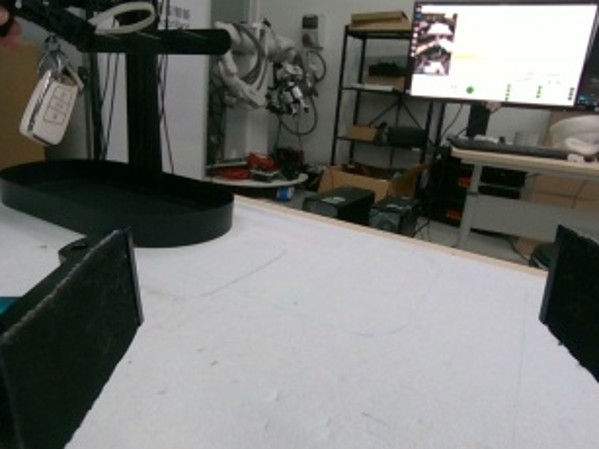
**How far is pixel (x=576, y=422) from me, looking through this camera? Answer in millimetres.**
roughly 209 mm

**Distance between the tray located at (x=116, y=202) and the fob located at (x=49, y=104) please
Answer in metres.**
roughly 0.150 m

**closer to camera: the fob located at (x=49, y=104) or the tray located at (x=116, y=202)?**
the fob

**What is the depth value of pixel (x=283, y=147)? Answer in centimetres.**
roughly 359.8 cm

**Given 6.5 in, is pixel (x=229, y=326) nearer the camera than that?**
no

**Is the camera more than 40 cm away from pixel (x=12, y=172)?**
yes

